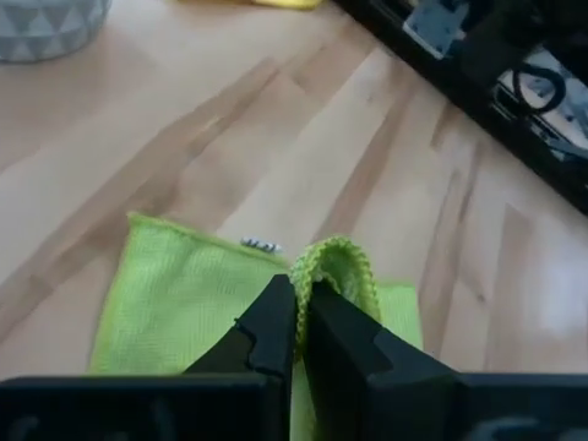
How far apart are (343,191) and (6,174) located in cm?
18.6

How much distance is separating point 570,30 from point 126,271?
1.259 feet

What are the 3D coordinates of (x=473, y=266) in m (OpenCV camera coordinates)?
(0.126, 0.033, 0.292)

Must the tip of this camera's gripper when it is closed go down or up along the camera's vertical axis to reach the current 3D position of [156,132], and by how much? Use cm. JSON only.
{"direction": "up", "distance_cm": 6.8}

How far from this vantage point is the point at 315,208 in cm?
24.2

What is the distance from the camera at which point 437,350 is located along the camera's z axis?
0.234 meters

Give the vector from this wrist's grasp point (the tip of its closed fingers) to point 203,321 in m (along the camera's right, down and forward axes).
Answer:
(-0.041, 0.025, 0.063)

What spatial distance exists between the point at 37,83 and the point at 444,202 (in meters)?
0.279

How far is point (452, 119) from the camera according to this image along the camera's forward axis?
1.280ft

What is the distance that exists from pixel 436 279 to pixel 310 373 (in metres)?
0.198

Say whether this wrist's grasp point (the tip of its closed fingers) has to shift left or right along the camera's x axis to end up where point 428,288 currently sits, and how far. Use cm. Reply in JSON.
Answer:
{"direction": "right", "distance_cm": 8.3}

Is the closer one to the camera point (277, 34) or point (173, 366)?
point (173, 366)

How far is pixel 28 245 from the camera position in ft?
0.494

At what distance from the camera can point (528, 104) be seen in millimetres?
419

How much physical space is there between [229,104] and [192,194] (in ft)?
0.252

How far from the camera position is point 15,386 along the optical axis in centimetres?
3.2

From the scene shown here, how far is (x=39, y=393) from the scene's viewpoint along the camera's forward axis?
0.106 ft

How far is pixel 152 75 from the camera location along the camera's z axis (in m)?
0.229

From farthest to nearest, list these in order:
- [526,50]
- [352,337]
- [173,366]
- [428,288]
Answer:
[526,50], [428,288], [173,366], [352,337]

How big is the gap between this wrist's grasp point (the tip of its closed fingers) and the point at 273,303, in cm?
2.4

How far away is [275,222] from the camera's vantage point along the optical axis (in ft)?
0.725

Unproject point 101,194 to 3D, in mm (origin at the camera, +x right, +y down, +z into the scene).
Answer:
(-90, -12, 177)

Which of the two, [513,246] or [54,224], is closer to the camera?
[54,224]

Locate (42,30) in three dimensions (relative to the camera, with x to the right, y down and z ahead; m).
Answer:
(-0.121, -0.091, 0.179)

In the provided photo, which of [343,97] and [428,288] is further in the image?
[343,97]

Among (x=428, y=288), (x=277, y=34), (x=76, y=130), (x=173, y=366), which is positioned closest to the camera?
(x=173, y=366)

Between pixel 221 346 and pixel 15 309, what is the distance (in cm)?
11.7
